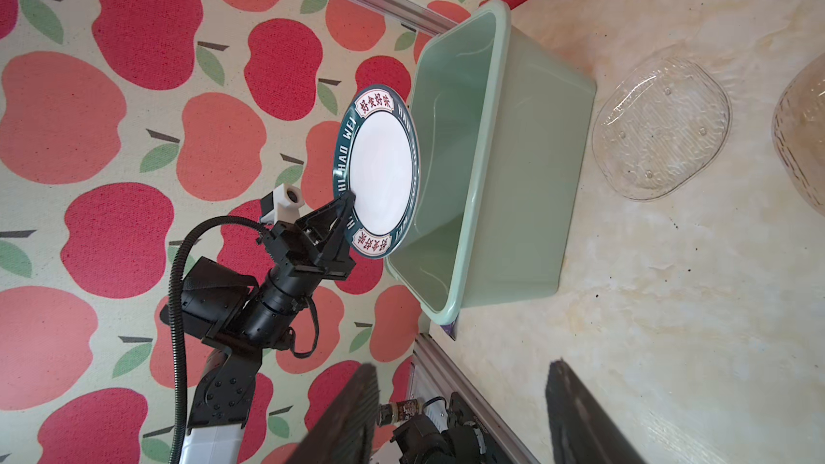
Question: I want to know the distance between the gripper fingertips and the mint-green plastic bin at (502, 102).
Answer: 30.7 cm

